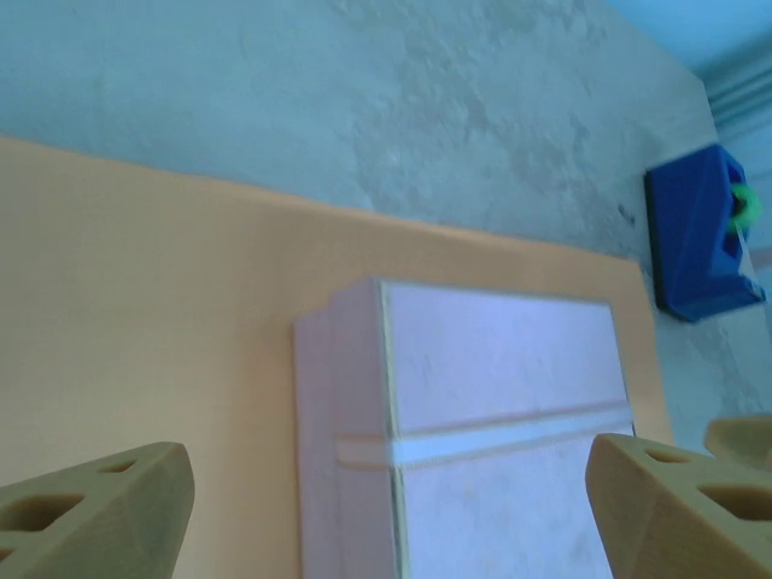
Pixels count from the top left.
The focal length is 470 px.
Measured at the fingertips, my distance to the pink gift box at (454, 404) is 77 millimeters.
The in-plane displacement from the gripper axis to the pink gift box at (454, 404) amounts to 24 millimeters to the right and 38 millimeters down.
